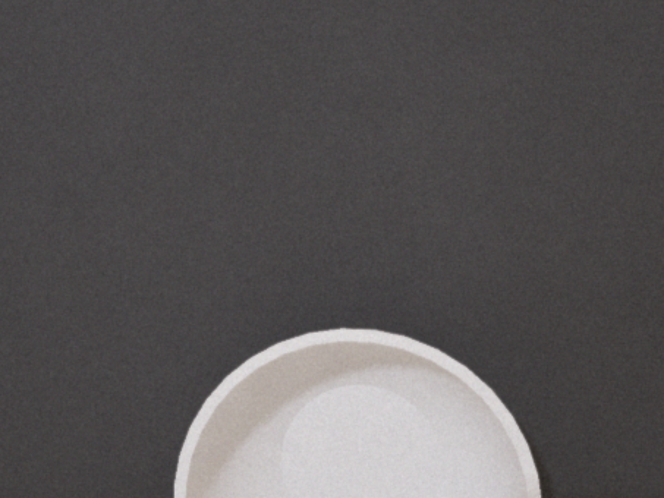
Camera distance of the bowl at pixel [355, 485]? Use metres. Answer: ~0.173 m.
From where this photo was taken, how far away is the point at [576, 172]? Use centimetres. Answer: ~16.7 cm.
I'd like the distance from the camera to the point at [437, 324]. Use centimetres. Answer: ~17.3 cm.
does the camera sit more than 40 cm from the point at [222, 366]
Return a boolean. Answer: False
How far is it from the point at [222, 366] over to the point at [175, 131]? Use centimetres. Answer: ~7.5 cm.
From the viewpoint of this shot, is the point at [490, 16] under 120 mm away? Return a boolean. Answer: False
